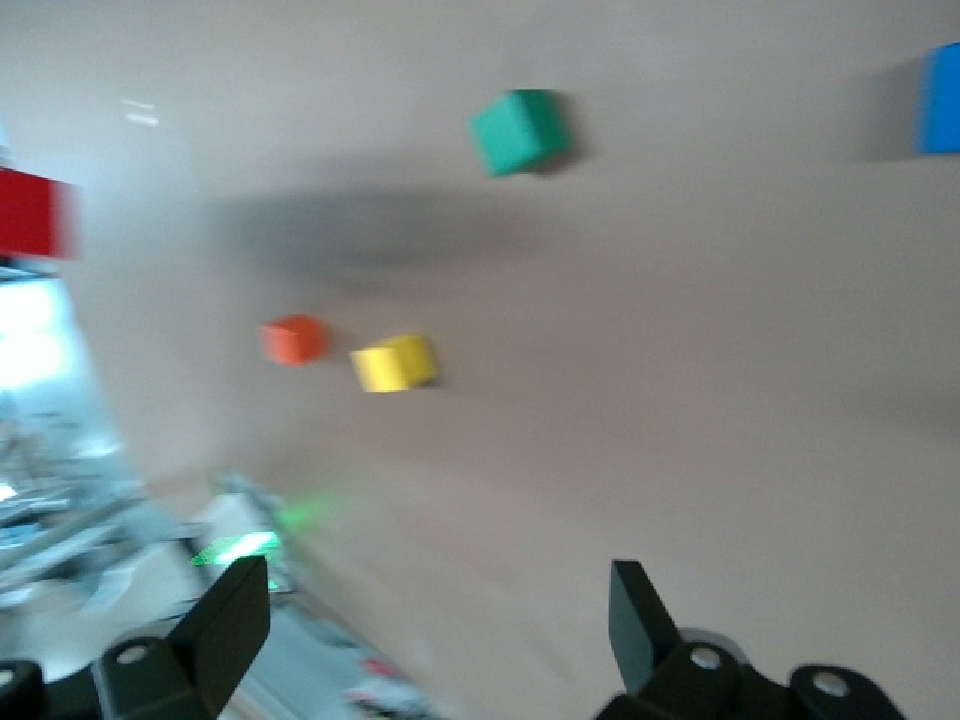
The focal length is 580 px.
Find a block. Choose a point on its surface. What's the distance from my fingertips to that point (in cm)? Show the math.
Where the fingertips would meet: at (445, 573), depth ≈ 16.4 cm
Block: at (518, 134), depth ≈ 43.7 cm
Ahead = object depth - fingertip depth = 43.7 - 16.4 = 27.3 cm
Right of the fingertips ≈ 3.7 cm
Down from the fingertips ≈ -23.2 cm
Distance = sqrt(ahead^2 + right^2 + down^2) = sqrt(27.3^2 + 3.7^2 + (-23.2)^2) = 36.0 cm
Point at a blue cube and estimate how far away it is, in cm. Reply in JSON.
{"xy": [938, 104], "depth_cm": 28.4}
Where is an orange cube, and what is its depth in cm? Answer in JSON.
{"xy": [294, 338], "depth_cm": 73.3}
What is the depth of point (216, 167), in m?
0.798
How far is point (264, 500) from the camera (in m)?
1.106
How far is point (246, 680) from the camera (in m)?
1.069
